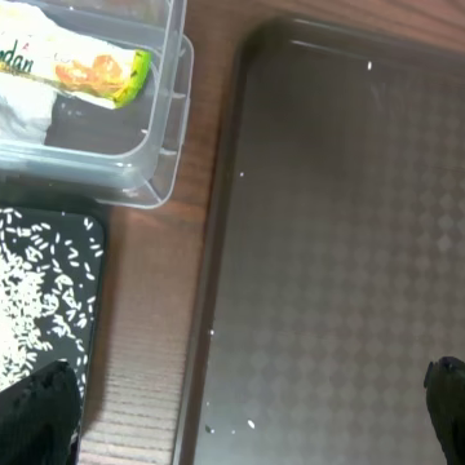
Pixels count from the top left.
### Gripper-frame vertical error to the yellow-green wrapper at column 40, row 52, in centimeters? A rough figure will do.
Move 6 centimeters up.

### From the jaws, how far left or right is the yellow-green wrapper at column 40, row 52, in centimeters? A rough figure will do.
15 centimeters left.

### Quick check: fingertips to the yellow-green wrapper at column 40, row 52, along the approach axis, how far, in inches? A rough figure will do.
Roughly 10 inches ahead of the tips.

